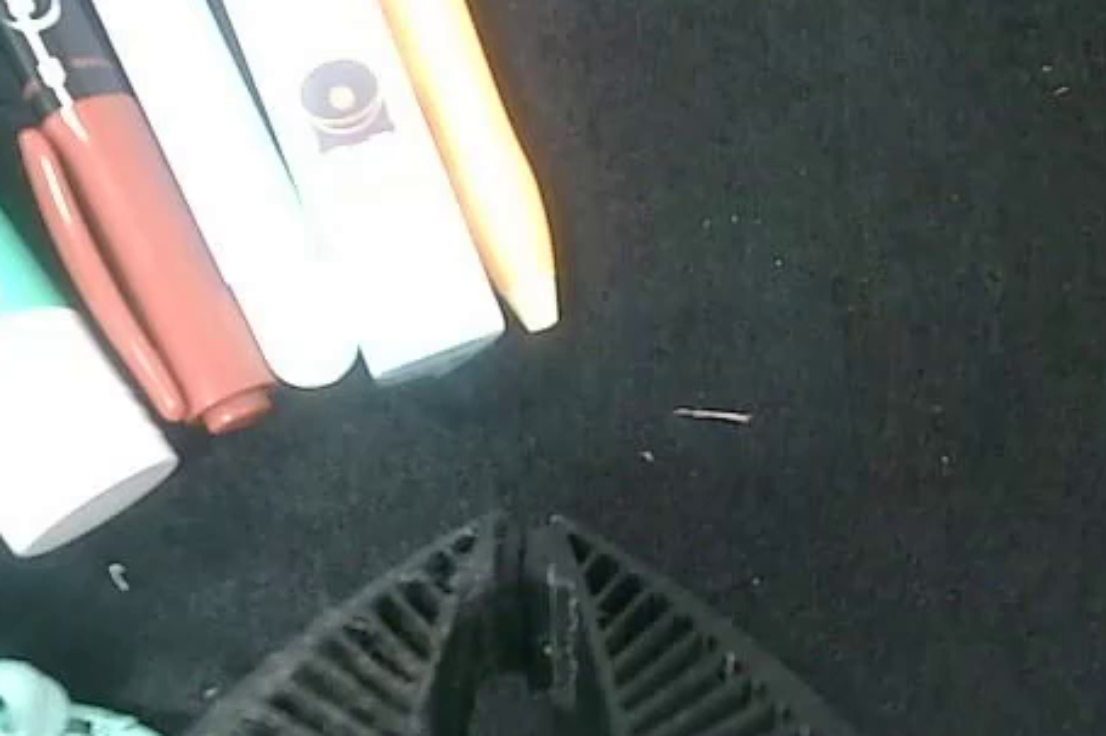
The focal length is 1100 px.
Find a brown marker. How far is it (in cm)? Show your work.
Position in the image: (115, 210)
Edge pixels: (21, 158), (135, 102)
Apparent span = √((135 − 21)² + (158 − 102)²) = 127 px
True span ≈ 1.4 cm
Distance = focal length × true span ÷ apparent span = 1100 × 1.4 ÷ 127 = 12.1 cm
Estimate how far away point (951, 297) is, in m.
0.146
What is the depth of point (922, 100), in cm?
14.8
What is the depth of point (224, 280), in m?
0.130
